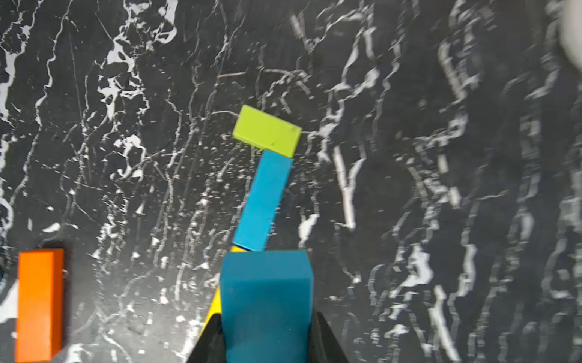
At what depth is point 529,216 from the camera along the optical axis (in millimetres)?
301

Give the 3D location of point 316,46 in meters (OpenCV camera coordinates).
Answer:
(0.025, -0.133, 0.270)

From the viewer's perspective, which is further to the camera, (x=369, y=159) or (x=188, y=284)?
(x=369, y=159)

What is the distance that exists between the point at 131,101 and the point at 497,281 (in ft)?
1.374

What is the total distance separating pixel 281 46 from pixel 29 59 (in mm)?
247

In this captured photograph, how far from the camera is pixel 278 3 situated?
266mm

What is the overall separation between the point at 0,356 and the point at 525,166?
0.558 metres

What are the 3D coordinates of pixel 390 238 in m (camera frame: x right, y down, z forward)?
(0.103, 0.055, 0.274)

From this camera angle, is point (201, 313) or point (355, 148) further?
point (355, 148)

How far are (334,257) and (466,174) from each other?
168mm

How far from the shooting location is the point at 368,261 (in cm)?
26.8

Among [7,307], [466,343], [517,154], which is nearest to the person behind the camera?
[7,307]

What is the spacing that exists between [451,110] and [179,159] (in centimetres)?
29.5

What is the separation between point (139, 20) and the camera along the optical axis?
9.48 inches

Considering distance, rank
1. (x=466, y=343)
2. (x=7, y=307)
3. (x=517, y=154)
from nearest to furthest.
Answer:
(x=7, y=307) < (x=466, y=343) < (x=517, y=154)

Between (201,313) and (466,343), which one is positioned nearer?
(201,313)

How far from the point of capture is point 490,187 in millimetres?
295

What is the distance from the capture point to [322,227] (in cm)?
26.2

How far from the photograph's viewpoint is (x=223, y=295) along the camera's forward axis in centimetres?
7.3

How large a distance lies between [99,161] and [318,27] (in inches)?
10.10

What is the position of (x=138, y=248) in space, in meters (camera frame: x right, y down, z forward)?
(-0.148, 0.060, 0.231)

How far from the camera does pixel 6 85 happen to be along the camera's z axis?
217 mm

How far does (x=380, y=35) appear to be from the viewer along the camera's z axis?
11.14 inches
